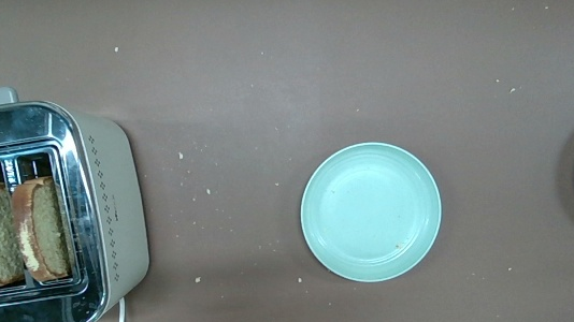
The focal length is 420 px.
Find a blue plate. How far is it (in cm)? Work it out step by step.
Position in the image: (371, 205)
Endpoints: (321, 261), (420, 162)
Apparent size = sqrt((420 - 321)^2 + (261 - 162)^2) = 140 px
Physical size: about 19.7 cm
Depth = focal length * physical size / apparent size = 420 * 19.7 / 140 = 59.1 cm
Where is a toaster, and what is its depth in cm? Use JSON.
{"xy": [11, 143], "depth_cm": 42.2}
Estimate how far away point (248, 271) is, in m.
0.61
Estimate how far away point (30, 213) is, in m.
0.39
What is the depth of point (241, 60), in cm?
58.9
